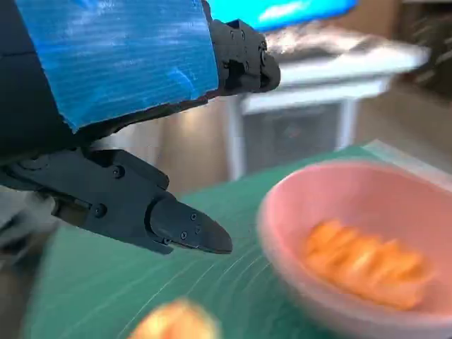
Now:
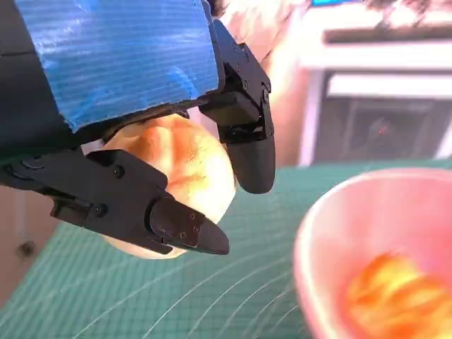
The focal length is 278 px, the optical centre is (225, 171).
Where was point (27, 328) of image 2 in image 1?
out of view
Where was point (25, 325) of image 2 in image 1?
out of view
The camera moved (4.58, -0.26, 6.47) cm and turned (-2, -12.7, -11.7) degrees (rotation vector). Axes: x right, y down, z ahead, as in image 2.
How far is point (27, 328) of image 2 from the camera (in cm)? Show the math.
Match in image 1: out of view, so can't triangulate
Depth: about 23.3 cm
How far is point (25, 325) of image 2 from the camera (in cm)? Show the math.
Match in image 1: out of view, so can't triangulate
Depth: about 23.5 cm
